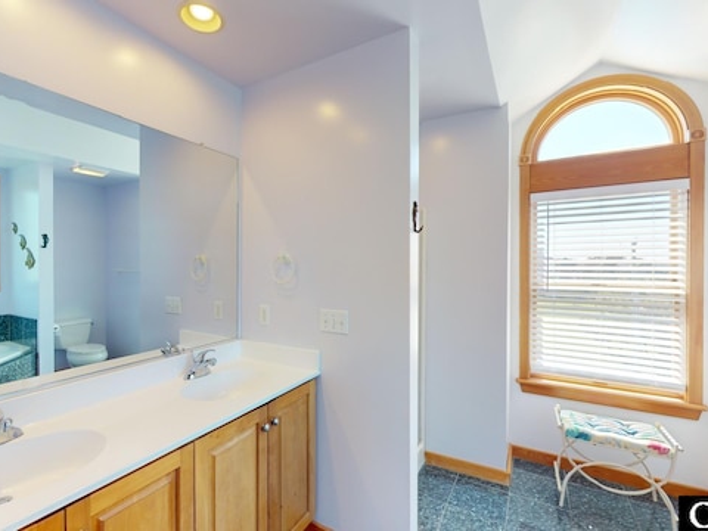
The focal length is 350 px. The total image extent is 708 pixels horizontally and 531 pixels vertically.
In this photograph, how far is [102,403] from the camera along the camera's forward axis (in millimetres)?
1290

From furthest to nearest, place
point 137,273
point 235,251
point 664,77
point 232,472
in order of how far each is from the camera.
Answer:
point 664,77
point 235,251
point 137,273
point 232,472

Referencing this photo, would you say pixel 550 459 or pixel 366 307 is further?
pixel 550 459

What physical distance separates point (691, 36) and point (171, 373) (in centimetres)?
318

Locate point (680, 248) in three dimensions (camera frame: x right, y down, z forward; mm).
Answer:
(2044, -107, 2418)

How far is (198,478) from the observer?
1.13 meters

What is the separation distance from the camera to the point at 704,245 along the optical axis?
235 cm

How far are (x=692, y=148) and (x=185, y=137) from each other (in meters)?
2.99

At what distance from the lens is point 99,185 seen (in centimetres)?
142

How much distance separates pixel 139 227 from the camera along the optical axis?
1578 mm

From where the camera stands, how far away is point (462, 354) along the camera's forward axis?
2503mm

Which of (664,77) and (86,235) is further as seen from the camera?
(664,77)

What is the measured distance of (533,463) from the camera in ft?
8.73

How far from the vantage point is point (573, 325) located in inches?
105

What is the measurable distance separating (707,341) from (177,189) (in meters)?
3.24

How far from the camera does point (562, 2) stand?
1.71 metres

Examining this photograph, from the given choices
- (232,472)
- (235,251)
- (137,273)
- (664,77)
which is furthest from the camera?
(664,77)

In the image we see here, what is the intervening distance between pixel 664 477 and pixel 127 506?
9.95 ft

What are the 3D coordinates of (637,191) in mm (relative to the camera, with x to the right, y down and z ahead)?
(1834, -486, 2474)

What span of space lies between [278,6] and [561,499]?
2.98 metres

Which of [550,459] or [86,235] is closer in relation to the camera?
[86,235]

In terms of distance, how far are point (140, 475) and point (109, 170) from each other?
1224 mm

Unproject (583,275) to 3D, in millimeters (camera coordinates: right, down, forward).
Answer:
(1599, 68, 2641)
